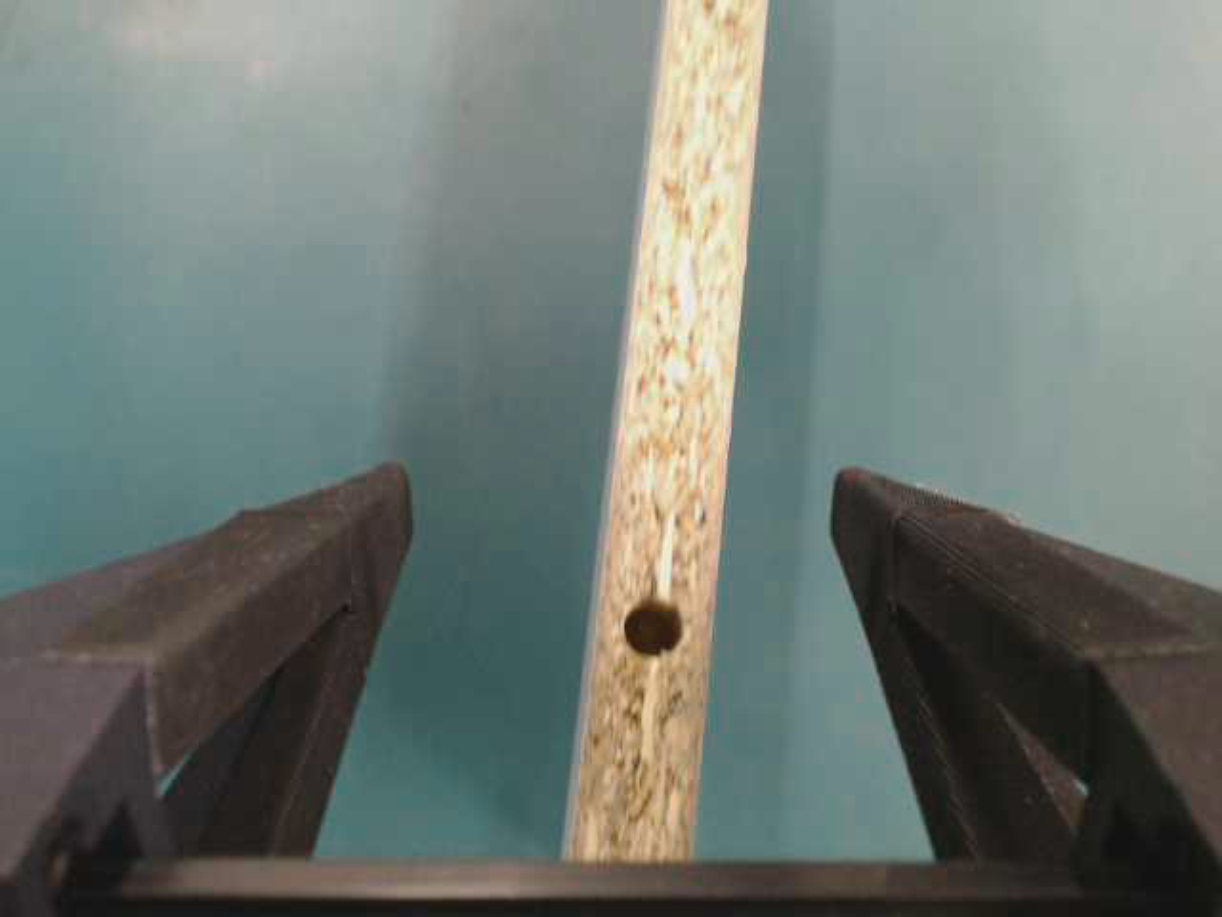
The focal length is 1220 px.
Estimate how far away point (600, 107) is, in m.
0.237
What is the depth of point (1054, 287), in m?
0.230
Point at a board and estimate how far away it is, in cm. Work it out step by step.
Location: (697, 287)
Edge pixels: (613, 424), (729, 435)
Size in pixels = √((729 − 613)² + (435 − 424)²) = 117 px
True size ≈ 1.7 cm
Depth = focal length × true size / size in pixels = 1220 × 1.7 / 117 = 17.7 cm
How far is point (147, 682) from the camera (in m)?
0.090
